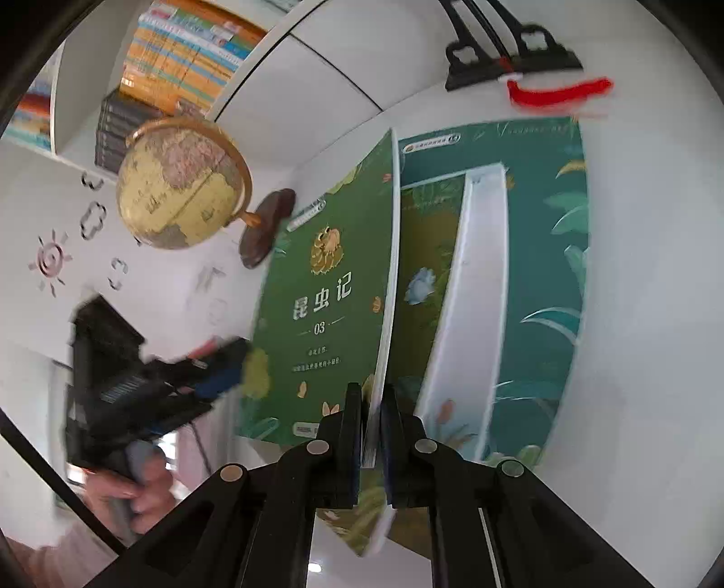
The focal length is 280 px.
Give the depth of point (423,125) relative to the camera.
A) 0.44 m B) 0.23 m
B)
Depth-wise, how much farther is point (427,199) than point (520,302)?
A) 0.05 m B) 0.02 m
A)
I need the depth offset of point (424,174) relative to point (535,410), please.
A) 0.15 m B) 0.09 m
B)
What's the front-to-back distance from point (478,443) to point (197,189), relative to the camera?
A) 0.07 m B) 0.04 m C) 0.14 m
C)
